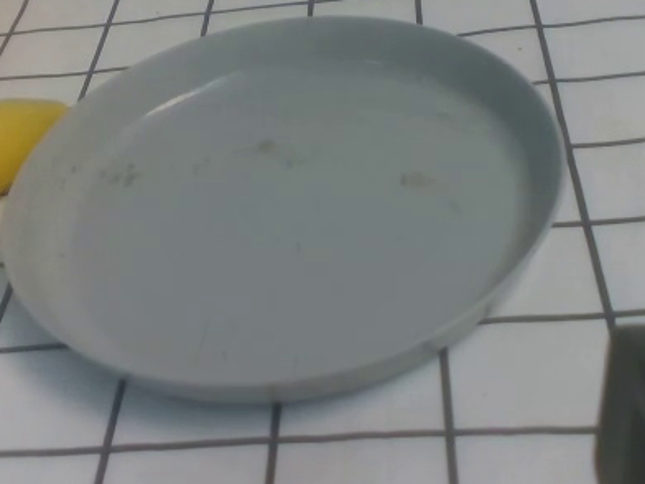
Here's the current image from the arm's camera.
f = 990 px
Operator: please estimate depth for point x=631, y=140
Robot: The estimated depth of point x=631, y=140 from the camera is 14.2 inches.
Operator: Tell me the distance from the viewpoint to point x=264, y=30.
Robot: The estimated depth of point x=264, y=30 from the camera is 16.3 inches.
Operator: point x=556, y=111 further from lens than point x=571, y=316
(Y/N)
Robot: Y
